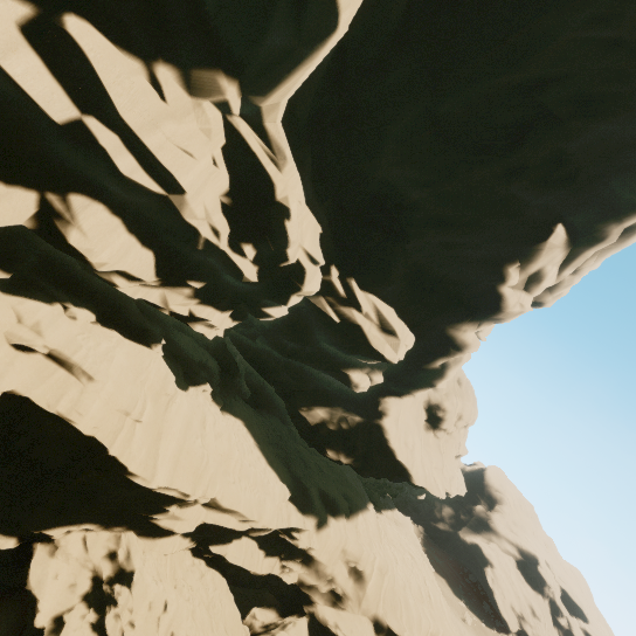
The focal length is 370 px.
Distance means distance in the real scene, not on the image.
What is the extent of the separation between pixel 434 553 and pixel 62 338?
241 feet

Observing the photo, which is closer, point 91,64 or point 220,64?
point 91,64

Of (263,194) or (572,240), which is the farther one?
(572,240)

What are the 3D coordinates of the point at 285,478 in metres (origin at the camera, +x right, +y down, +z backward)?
(-1.84, 9.49, -22.64)

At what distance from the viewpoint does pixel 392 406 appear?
25.8 metres

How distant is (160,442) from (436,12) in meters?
17.8

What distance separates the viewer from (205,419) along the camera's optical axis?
17.3 m

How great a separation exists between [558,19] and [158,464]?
2207 cm

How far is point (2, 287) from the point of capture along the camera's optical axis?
1059 centimetres

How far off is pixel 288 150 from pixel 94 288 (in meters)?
7.89

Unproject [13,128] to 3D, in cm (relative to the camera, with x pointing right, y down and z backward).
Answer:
(-604, -380, -771)

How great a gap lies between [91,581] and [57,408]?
278 inches

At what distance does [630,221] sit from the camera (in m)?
20.2

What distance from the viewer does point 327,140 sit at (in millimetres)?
15917

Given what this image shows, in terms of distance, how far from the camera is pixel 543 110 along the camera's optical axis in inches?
615

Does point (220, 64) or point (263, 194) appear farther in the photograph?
point (263, 194)

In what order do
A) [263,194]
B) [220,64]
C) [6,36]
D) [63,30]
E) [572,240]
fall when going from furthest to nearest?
[572,240], [263,194], [220,64], [63,30], [6,36]

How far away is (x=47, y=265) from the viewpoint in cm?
1200

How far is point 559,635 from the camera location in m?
59.9

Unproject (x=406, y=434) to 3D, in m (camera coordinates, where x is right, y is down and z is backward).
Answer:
(6.00, 7.80, -25.13)

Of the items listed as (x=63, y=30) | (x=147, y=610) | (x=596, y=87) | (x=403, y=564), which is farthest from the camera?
(x=403, y=564)

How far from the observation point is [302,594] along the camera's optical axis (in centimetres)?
2303

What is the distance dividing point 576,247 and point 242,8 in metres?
22.5
